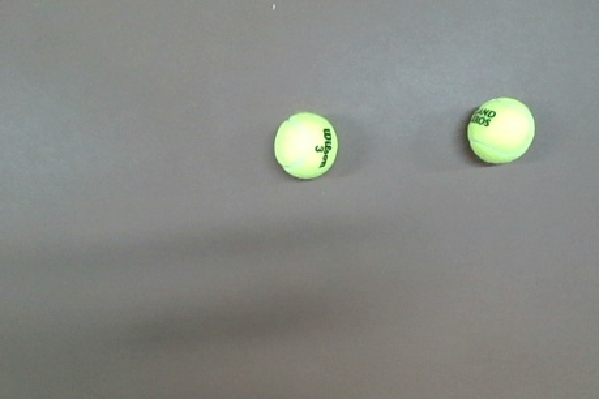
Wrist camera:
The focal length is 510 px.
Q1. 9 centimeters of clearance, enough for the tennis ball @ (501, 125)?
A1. Yes

